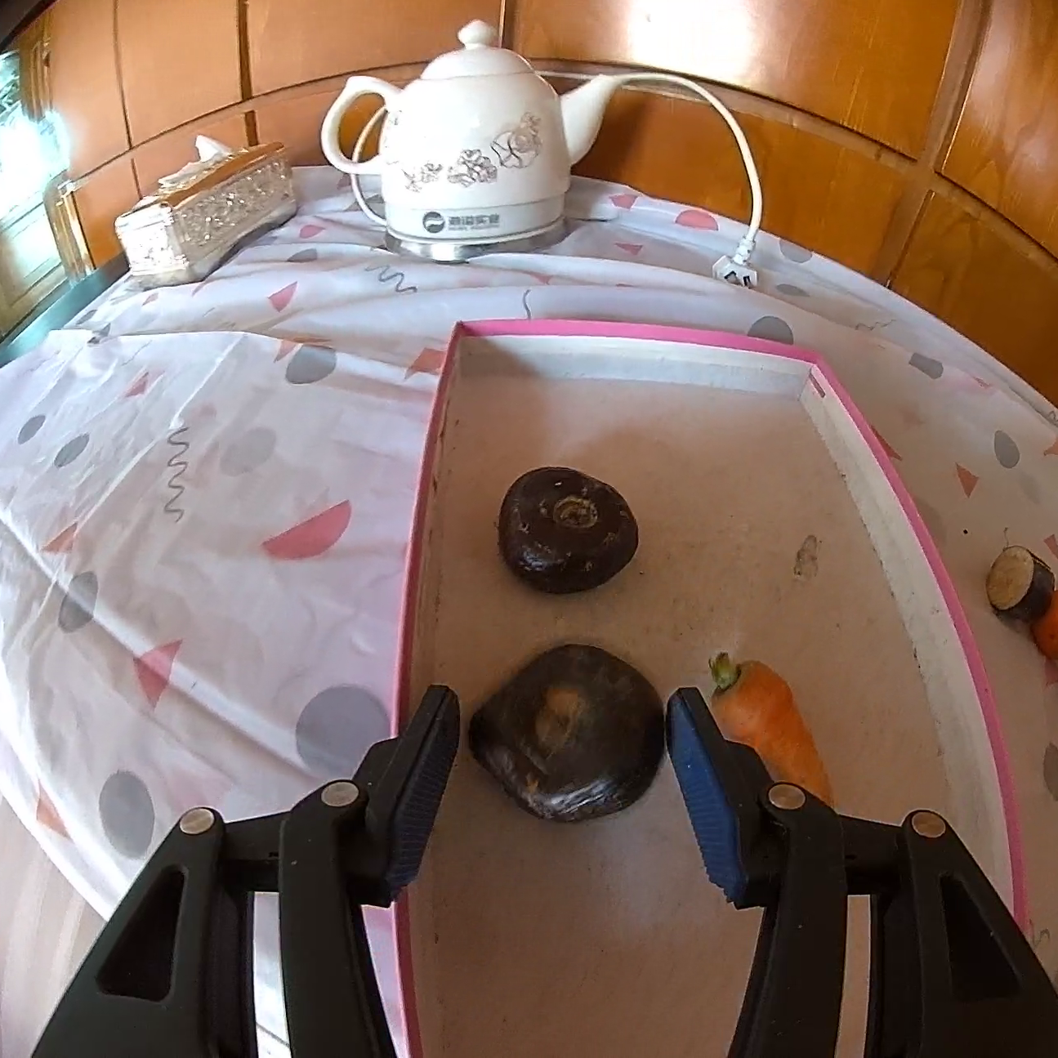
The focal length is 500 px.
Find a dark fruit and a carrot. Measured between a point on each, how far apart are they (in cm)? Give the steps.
Dark fruit: at (566, 532), depth ≈ 15.4 cm
Carrot: at (752, 705), depth ≈ 13.2 cm
Difference in the image plane ≈ 7.3 cm
Depth difference = 15.4 - 13.2 = 2.2 cm
Straight-line distance = sqrt(difference in the image plane^2 + depth difference^2) = sqrt(7.3^2 + 2.2^2) = 7.6 cm
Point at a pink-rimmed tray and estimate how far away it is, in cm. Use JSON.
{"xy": [789, 551], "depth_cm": 18.6}
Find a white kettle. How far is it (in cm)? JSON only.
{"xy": [480, 145], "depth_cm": 24.5}
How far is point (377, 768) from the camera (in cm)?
8.3
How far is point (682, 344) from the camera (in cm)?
22.3
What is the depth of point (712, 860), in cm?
7.2
